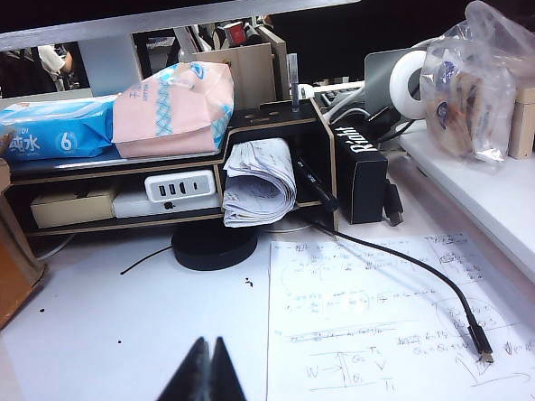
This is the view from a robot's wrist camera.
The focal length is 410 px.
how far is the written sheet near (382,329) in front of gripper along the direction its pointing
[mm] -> The approach depth from the fingertips to the written sheet near (382,329) is about 168 mm.
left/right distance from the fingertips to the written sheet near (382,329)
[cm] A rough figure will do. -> Measured left/right from the fingertips, the written sheet near (382,329) sits 11 cm right.
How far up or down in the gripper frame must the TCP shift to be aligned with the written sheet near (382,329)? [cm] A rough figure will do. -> The gripper's vertical error to the written sheet near (382,329), expressed in its own frame, is 20 cm down.
